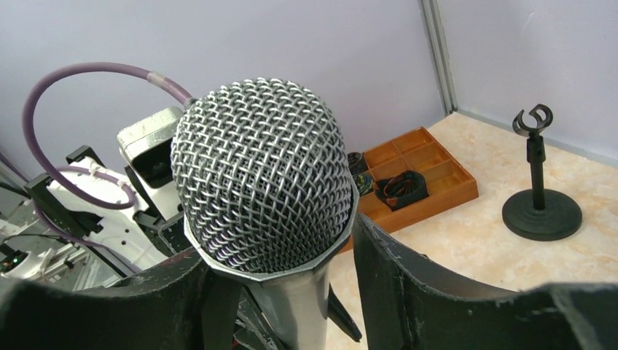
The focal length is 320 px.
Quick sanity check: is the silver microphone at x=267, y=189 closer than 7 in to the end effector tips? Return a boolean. true
